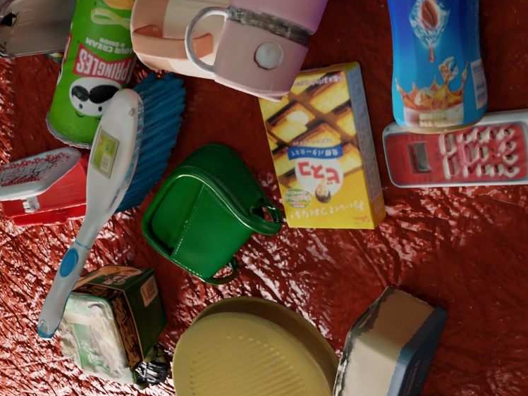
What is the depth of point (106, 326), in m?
0.73
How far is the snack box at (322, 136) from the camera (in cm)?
56.0
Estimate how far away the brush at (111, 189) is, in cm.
66.8
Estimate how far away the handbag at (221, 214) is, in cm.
65.3
